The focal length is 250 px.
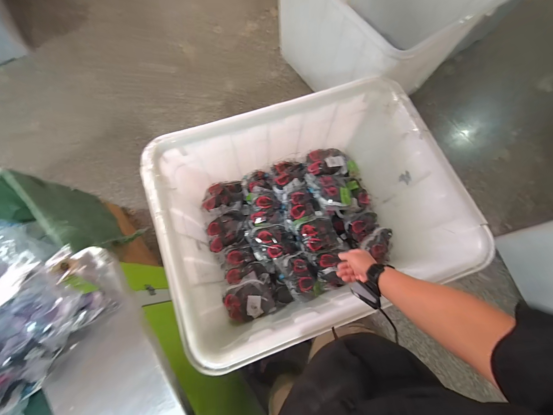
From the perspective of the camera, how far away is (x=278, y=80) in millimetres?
1762

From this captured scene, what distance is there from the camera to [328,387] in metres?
0.378

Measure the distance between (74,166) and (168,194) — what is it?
1138mm

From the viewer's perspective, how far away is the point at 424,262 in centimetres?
98.8

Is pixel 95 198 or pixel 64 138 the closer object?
pixel 95 198

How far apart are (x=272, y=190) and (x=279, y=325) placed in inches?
23.85

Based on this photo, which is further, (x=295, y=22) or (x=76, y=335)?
(x=295, y=22)

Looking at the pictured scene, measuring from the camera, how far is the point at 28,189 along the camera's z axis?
83.6cm

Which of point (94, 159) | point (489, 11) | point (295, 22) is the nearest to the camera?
point (489, 11)

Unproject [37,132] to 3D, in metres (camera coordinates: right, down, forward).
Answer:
(-1.498, -0.468, 1.540)

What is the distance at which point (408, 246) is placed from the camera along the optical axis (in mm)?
1073

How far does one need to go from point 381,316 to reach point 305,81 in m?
1.496

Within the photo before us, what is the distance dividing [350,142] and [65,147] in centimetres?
173.1

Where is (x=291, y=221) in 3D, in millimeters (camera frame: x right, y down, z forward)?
(69, 64, 1103)

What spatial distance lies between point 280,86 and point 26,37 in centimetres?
177.8

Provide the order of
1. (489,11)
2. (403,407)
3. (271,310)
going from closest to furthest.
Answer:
(403,407) → (271,310) → (489,11)

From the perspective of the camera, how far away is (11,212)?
3.010ft

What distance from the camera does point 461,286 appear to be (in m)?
1.370

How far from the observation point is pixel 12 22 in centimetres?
172.5

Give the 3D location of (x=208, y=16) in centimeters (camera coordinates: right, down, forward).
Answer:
(-50.5, -142.8, 183.6)

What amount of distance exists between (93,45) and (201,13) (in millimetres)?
804

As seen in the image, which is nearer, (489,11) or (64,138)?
(489,11)

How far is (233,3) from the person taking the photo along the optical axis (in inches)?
74.32
